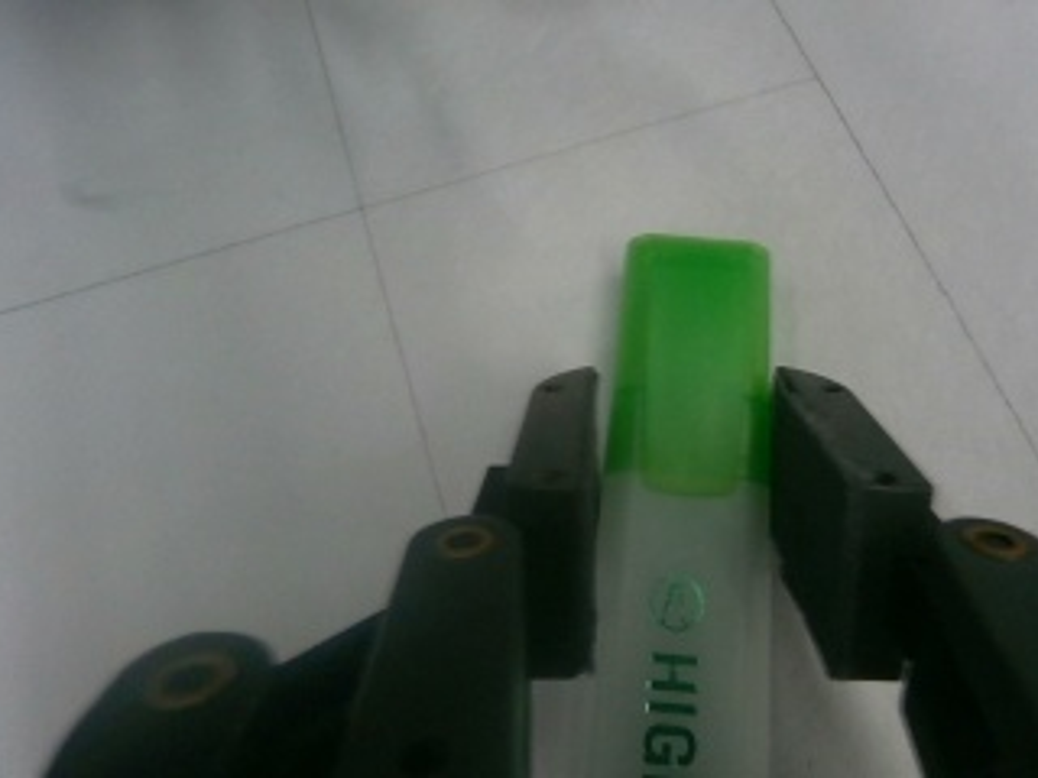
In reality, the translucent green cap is 0.7in wide.
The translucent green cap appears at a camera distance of 3.4in.
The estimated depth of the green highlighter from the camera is 3.4in.
